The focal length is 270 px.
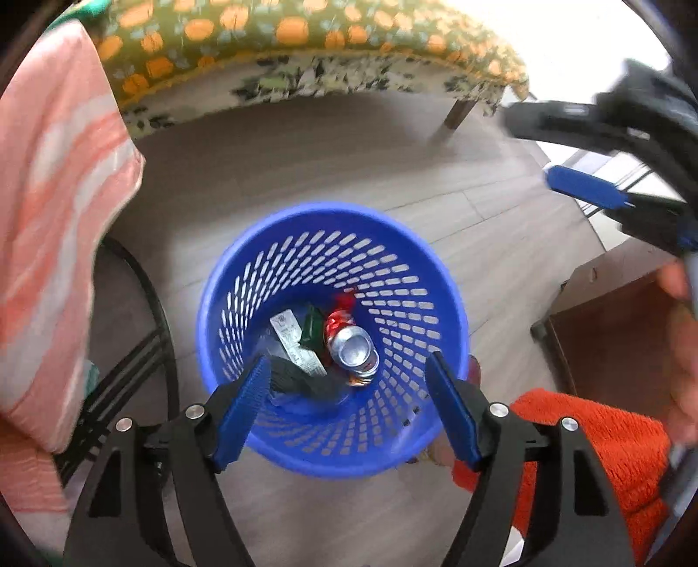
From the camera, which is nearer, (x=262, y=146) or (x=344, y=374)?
(x=344, y=374)

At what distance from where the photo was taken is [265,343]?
0.39m

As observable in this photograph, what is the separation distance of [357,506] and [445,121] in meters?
1.26

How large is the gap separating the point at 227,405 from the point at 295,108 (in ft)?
2.72

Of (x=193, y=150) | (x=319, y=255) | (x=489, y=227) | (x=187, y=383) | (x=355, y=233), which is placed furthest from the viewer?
(x=489, y=227)

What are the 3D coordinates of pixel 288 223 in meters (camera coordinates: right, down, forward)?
(-0.058, -0.066, 0.247)

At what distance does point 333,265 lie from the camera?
1.168 ft

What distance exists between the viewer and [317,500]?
381 mm

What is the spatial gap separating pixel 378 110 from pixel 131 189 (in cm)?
80.2

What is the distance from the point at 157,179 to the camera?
1.522 feet

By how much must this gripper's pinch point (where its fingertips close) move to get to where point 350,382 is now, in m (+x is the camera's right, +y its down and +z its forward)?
(0.002, 0.105, 0.269)

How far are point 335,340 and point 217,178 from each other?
1.464 feet

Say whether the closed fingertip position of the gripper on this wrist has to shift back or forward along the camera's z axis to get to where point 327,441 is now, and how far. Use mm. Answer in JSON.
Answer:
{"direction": "forward", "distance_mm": 121}

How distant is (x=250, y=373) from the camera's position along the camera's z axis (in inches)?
3.69

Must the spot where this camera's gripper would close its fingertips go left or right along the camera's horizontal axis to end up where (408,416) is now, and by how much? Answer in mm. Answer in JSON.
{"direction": "right", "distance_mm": 63}

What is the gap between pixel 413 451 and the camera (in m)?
0.20

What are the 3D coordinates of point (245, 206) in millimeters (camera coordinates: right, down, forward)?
(-214, -179, 509)

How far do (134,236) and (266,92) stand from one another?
0.40 metres

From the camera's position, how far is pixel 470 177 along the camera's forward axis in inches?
30.52

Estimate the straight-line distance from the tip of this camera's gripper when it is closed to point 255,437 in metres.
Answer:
0.11

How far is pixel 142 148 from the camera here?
46.9cm

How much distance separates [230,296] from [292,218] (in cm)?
9.6

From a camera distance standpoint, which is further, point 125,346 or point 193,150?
point 193,150

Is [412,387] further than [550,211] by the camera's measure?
No

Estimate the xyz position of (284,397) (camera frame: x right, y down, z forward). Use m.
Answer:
(-0.096, 0.158, 0.373)

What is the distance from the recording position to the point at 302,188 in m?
0.56

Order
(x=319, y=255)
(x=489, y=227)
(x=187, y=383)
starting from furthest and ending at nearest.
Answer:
(x=489, y=227)
(x=187, y=383)
(x=319, y=255)
